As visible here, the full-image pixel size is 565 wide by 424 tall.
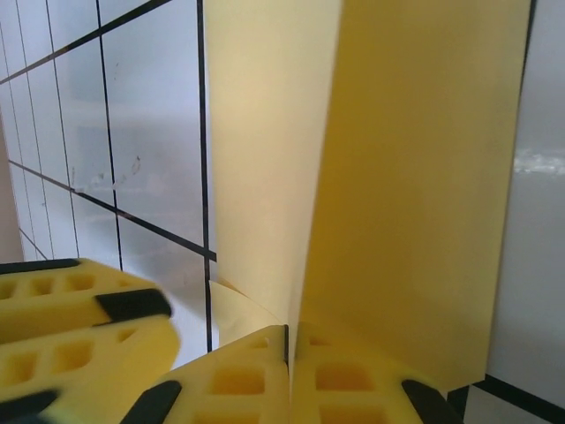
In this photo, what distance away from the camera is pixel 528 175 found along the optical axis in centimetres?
6.1

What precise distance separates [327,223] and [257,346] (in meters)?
0.036

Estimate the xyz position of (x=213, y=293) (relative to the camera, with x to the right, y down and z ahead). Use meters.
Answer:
(-0.029, 0.032, 0.144)

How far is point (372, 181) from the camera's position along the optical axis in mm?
83

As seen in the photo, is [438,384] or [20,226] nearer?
[438,384]

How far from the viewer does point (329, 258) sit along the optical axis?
95 mm

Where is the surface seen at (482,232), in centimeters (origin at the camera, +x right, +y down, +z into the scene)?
(3.9, 0.3, 6.8)

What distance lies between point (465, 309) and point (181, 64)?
0.127 m

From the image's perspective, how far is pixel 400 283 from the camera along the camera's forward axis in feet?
0.268

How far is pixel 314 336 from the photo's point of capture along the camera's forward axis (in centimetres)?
8.1

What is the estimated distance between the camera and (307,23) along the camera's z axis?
8.9cm

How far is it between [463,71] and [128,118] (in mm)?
162

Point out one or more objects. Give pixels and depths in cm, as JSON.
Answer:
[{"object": "paper", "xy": [289, 334], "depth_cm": 8.2}]

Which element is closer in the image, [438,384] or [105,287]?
[438,384]

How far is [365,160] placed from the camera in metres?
0.083

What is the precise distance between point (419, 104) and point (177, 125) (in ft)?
0.339

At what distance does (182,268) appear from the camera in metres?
0.162
